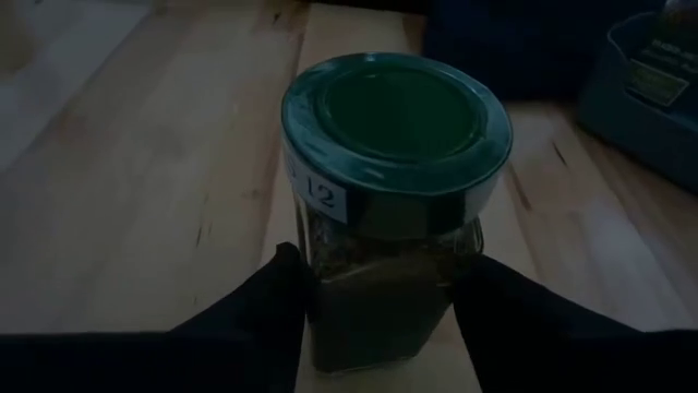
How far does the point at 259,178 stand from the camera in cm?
20.1

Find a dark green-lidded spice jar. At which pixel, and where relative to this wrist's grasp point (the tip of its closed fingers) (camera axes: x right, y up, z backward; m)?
(395, 120), offset (-0.002, 0.034, 0.038)

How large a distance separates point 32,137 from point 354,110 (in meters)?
0.231

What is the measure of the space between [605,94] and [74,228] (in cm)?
32.3

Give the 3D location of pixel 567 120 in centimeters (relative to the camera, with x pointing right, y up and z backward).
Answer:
(16.6, 6.0, -27.2)

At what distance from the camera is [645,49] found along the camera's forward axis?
0.721 feet

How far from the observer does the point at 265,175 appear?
203mm

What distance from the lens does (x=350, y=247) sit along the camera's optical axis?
0.260 ft

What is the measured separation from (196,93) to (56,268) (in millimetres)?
140

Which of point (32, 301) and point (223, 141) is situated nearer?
point (32, 301)

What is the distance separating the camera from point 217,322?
61 millimetres

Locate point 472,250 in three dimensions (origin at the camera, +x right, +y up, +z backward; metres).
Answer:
(0.029, -0.013, -0.086)

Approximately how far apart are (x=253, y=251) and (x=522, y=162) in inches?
7.04

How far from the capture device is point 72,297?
0.484ft

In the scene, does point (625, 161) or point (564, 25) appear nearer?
point (625, 161)

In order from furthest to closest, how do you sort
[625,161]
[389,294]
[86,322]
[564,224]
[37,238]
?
[625,161] > [564,224] > [37,238] > [86,322] > [389,294]

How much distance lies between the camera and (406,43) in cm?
32.6

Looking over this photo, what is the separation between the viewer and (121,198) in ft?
0.601
